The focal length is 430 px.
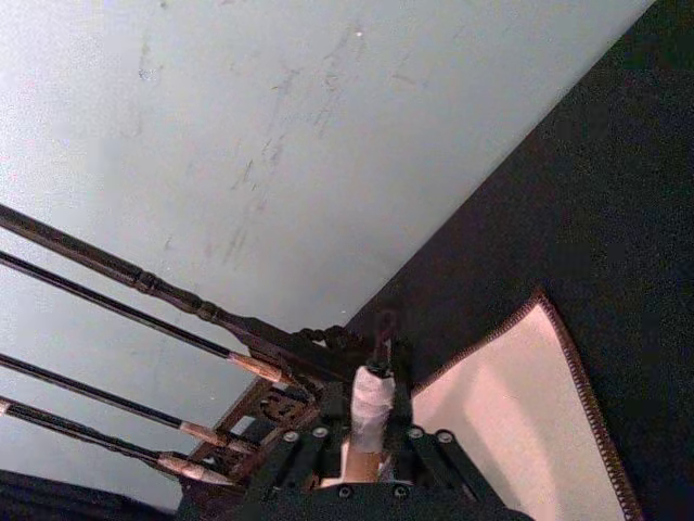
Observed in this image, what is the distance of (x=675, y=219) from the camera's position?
0.655 feet

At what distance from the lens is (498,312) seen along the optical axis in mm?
280

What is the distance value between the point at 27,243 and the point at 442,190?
448mm

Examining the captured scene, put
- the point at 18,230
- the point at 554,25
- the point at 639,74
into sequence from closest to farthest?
the point at 18,230
the point at 639,74
the point at 554,25

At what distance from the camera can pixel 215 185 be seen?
0.399 metres

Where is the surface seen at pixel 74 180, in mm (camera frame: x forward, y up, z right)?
(406, 77, -259)

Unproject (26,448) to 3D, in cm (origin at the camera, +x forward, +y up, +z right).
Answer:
(82.1, -36.5, -61.7)

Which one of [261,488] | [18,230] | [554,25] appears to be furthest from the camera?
[554,25]

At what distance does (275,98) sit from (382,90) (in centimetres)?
8.5

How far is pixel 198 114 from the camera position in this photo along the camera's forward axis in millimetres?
354

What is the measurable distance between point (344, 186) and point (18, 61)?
0.912 feet

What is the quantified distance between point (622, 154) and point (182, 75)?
0.313 metres

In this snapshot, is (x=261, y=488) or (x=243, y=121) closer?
(x=261, y=488)

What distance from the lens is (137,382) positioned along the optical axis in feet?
2.107

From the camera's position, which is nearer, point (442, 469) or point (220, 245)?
point (442, 469)

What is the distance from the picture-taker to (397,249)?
1.416 feet

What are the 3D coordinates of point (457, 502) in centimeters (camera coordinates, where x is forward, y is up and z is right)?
(10.4, -5.9, 2.7)

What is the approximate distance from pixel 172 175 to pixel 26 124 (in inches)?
5.07

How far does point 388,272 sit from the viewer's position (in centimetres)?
45.3

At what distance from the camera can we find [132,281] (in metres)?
0.254

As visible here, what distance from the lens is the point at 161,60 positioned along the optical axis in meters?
0.327

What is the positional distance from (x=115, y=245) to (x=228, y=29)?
0.874 ft

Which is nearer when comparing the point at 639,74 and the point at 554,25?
the point at 639,74
